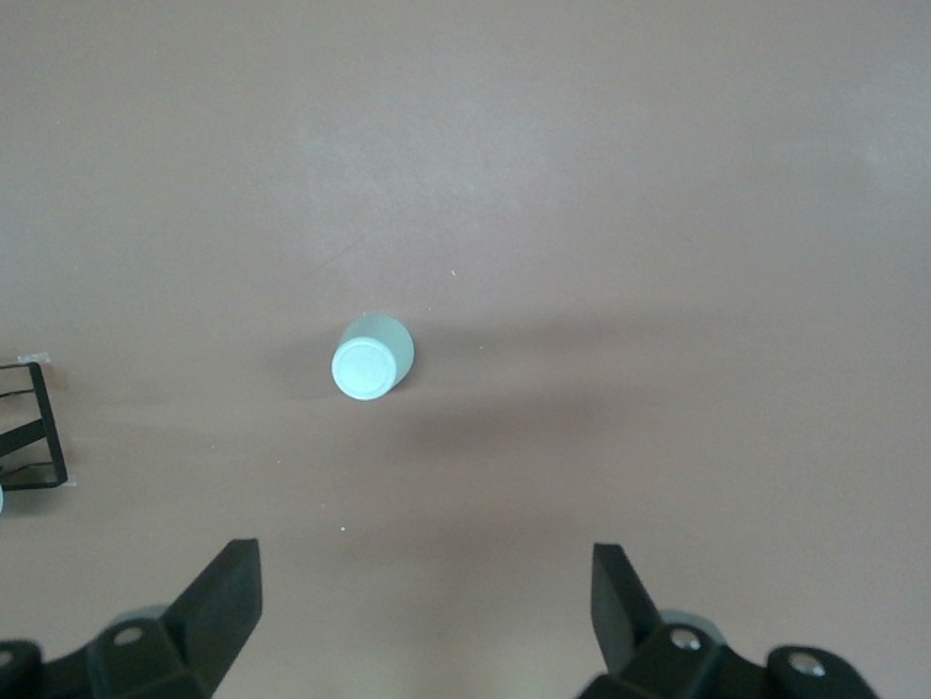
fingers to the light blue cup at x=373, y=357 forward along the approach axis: 32.9 centimeters
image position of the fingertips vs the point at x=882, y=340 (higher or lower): lower
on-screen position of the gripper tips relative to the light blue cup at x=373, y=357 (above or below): below
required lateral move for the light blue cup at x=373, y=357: left
